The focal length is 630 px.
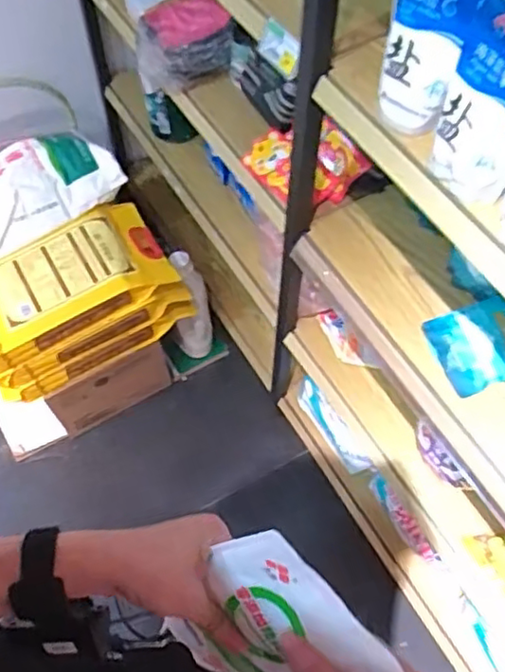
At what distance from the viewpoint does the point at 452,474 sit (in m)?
1.07

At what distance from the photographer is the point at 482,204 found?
674 mm

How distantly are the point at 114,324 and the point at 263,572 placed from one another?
0.98 meters

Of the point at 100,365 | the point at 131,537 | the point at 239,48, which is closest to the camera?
the point at 131,537

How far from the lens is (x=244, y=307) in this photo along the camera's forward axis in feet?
5.50

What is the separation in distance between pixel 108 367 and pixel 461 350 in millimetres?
815

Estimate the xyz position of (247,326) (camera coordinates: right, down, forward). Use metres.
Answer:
(-0.014, -0.025, 1.675)

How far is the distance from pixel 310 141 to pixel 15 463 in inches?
44.51

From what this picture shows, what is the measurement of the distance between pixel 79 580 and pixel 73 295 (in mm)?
912

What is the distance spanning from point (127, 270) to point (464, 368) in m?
0.70

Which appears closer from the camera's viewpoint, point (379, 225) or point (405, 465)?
point (379, 225)

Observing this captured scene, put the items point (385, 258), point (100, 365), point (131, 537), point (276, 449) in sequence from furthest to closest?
point (276, 449) → point (100, 365) → point (385, 258) → point (131, 537)

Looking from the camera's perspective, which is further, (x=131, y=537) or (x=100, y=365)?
(x=100, y=365)

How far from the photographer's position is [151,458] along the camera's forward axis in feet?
5.33

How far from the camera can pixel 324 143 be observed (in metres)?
1.06

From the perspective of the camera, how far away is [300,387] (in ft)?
4.97

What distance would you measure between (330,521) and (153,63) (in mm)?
1058

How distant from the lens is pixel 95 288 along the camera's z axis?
125.8 centimetres

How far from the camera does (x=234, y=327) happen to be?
5.537 feet

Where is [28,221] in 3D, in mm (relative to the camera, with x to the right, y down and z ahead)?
(-470, -239, 1314)

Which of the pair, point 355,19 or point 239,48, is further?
point 239,48

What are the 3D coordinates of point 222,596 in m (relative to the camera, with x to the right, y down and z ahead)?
(-0.022, 0.188, 0.449)

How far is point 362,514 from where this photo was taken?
1.43 metres
